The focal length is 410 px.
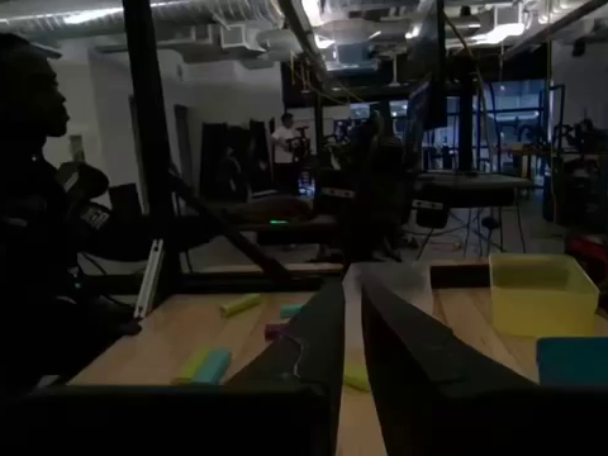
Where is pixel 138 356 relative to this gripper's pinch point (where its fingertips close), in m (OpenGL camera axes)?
(-0.236, -0.155, -0.448)

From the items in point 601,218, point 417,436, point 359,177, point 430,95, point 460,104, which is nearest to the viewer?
point 417,436

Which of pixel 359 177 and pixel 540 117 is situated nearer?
pixel 359 177

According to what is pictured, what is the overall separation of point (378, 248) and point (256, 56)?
496.2 cm

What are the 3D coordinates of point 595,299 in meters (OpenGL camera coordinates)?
(0.360, -0.088, -0.494)

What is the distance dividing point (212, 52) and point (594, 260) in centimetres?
458.8

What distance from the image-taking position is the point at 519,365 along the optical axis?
1.545 feet

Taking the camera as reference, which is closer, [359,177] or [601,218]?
[359,177]

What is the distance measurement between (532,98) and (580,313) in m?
4.93

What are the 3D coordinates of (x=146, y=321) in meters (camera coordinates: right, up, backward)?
(-0.259, -0.153, -0.680)

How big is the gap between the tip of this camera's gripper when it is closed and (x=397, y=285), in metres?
0.59

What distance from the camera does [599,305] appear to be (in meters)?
0.60

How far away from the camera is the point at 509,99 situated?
15.466 ft

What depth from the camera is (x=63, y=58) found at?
15.375ft

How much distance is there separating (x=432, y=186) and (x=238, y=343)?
2.268ft

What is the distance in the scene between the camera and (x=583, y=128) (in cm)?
429.6

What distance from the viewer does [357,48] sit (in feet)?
17.30

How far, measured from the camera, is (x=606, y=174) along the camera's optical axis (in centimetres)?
381.9

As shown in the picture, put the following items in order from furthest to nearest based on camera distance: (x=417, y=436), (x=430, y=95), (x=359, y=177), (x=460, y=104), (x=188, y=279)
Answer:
(x=460, y=104) → (x=430, y=95) → (x=188, y=279) → (x=359, y=177) → (x=417, y=436)

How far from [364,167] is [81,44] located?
5282mm

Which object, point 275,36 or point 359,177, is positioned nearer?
point 359,177

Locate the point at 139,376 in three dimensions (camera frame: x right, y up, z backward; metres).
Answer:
(-0.201, -0.182, -0.505)

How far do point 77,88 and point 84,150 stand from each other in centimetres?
70.7

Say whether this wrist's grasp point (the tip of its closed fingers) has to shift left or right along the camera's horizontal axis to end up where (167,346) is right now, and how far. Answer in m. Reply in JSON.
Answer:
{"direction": "left", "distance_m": 0.204}

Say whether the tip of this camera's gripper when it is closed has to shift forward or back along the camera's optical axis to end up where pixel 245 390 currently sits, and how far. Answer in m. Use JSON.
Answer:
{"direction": "back", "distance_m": 0.073}

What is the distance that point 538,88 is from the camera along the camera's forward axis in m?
4.58

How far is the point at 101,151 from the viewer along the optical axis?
4880 millimetres
